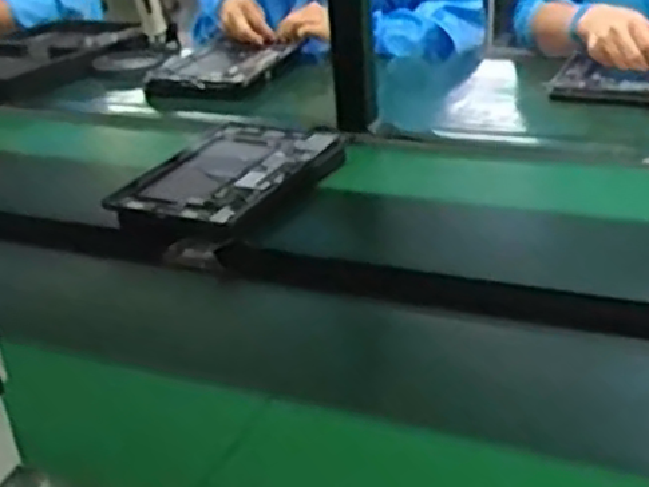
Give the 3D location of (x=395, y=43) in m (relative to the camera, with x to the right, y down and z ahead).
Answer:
(0.118, -0.333, 1.516)

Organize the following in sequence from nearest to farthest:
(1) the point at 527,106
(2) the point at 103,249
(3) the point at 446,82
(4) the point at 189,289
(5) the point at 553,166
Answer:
1. (4) the point at 189,289
2. (2) the point at 103,249
3. (5) the point at 553,166
4. (1) the point at 527,106
5. (3) the point at 446,82

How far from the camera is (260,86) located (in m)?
1.340

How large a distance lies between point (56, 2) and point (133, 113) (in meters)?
0.618

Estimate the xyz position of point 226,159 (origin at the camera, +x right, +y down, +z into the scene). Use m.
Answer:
(-0.113, -0.097, 1.061)

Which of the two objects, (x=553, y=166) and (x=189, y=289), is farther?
(x=553, y=166)

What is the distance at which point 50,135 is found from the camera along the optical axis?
1.308 m

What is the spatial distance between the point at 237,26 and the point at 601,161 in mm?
662

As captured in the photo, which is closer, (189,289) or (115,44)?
(189,289)

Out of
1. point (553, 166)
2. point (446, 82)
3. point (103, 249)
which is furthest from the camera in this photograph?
point (446, 82)

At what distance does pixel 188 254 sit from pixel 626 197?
494 millimetres

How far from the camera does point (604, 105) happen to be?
1.183 metres

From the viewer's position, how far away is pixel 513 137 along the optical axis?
3.636 ft

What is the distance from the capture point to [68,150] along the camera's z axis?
1.297 metres

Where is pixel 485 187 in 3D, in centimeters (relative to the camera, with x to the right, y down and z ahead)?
(18.8, -6.5, 106.7)

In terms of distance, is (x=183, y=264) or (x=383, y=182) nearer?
(x=183, y=264)

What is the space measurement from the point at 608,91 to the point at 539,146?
160mm

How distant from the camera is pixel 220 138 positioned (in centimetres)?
111.9

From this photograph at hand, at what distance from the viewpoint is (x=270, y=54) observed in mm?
1436

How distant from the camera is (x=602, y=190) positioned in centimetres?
103.2

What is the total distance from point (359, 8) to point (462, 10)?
0.448 m

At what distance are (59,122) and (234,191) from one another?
1.496 feet

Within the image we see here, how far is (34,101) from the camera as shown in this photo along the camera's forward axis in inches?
55.33
